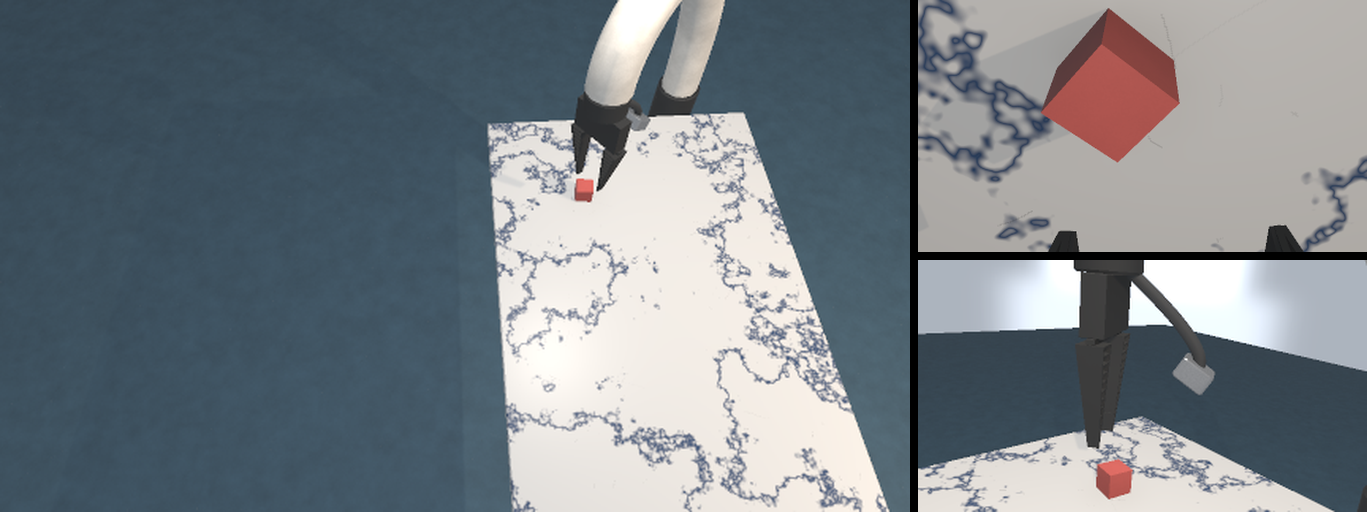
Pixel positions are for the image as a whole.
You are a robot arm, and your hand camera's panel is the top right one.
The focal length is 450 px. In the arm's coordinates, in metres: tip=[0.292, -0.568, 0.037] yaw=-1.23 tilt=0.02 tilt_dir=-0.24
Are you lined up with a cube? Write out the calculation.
Cube: at (1112, 88)
Spot straight below the gripper: (1161, 95)
Error right in the image ≈ -0.016 m
Error up in the image ≈ 0.023 m
Image right, in the arm's axes = (cos(yaw), sin(yaw)) = (cos(-1.23), sin(-1.23)) = (0.334, -0.942)
Image up, in the arm's axes = (-sin(yaw), cos(yaw)) = (0.942, 0.334)
Move = error right * image right + error up * image up = -0.016 * (0.334, -0.942) + 0.023 * (0.942, 0.334) = (0.016, 0.023) m
New position = tip + move = (0.292, -0.568) + (0.016, 0.023) = (0.308, -0.545) m
Length of the move = sqrt(0.016^2 + 0.023^2) = 0.028 m
Lined up (within 0.02 m)? 0.028 >= 0.02, so no
